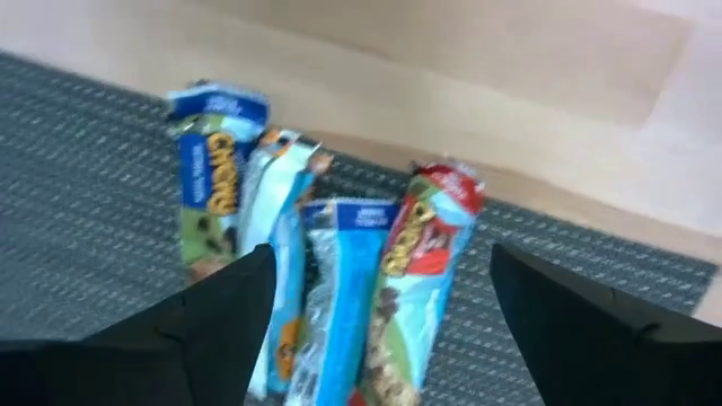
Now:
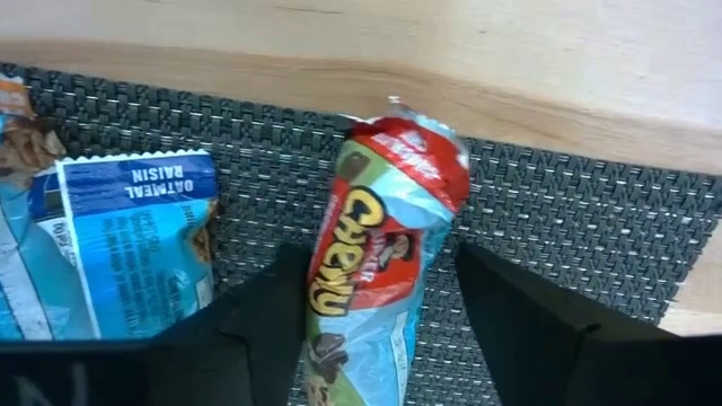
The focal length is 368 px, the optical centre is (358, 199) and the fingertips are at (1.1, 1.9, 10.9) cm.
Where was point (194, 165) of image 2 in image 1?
[388, 210]
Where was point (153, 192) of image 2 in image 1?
[369, 222]
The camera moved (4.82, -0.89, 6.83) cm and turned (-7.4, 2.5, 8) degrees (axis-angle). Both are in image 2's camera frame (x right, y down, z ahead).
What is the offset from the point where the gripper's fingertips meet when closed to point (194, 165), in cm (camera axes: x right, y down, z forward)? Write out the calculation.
Same point in image 1: (388, 210)
Lens distortion: small
Without the rotation = (388, 210) rotated by (7.4, -2.5, -8) degrees = (370, 159)
Shift in x = 370 − 194 = 176 px
Pixels from centre = 370 − 358 = 12 px
Depth = (focal length × move right − pixels from centre × move ahead) / shift = (368 × 4.82 − 12 × 6.83) / 176 = (1773.76 − 81.96) / 176 = 1691.8 / 176 = 9.6 cm
Right of the camera = (x − centre x) × depth / focal length = (194 − 358) × 9.6 / 368 = -4.3 cm
Down from the camera = (y − centre y) × depth / focal length = (165 − 199) × 9.6 / 368 = -0.9 cm
Offset = (right, down, depth) − fingertips = (-4.3, -0.9, 9.6) − (1.1, 1.9, 10.9) = (-5.4, -2.8, -1.3) cm
Between the fingers? no
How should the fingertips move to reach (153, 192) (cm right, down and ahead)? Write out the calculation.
Same point in image 1: (369, 222)
Lens distortion: small
Without the rotation = (369, 222) rotated by (7.4, -2.5, -8) degrees = (353, 174)
Shift in x = 353 − 153 = 200 px
Pixels from centre = 353 − 358 = -5 px
Depth = (focal length × move right − pixels from centre × move ahead) / shift = (368 × 4.82 − (-5) × 6.83) / 200 = (1773.76 − (-34.15)) / 200 = 1807.91 / 200 = 9.0 cm
Right of the camera = (x − centre x) × depth / focal length = (153 − 358) × 9.0 / 368 = -5.0 cm
Down from the camera = (y − centre y) × depth / focal length = (192 − 199) × 9.0 / 368 = -0.2 cm
Offset = (right, down, depth) − fingertips = (-5.0, -0.2, 9.0) − (1.1, 1.9, 10.9) = (-6.1, -2.1, -1.9) cm
Between the fingers? no
